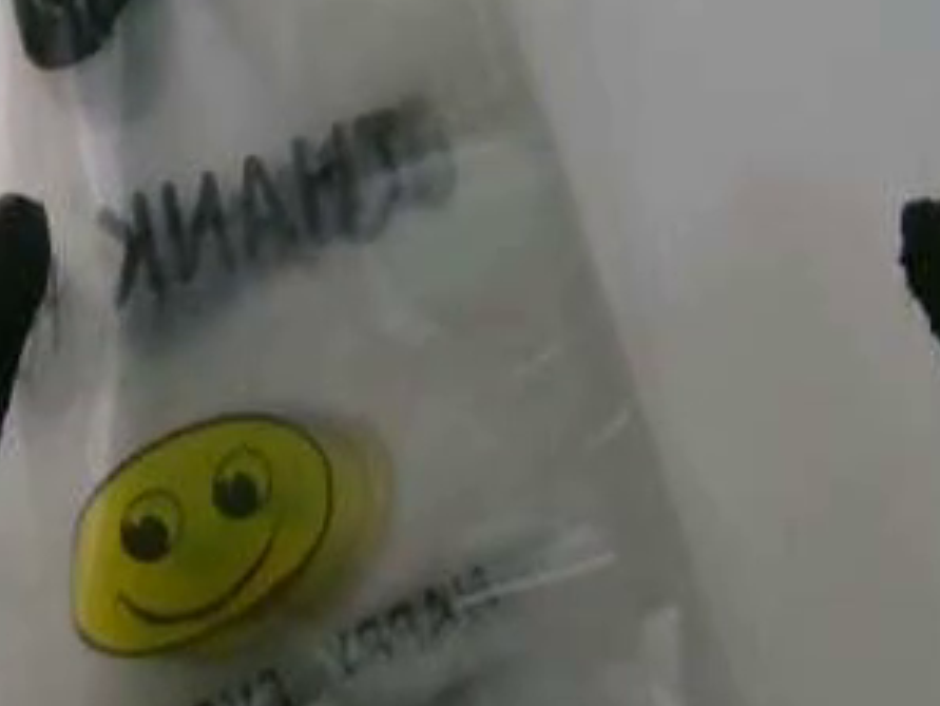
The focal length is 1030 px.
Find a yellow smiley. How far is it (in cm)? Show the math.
Location: (235, 517)
Endpoints: (73, 585), (364, 462)
Apparent size = √((364 - 73)² + (585 - 462)²) = 316 px
Actual size ≈ 12.0 cm
Depth = focal length · actual size / apparent size = 1030 · 12.0 / 316 = 39.1 cm
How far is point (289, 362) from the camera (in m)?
0.416
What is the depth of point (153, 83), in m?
0.407
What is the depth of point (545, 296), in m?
0.415
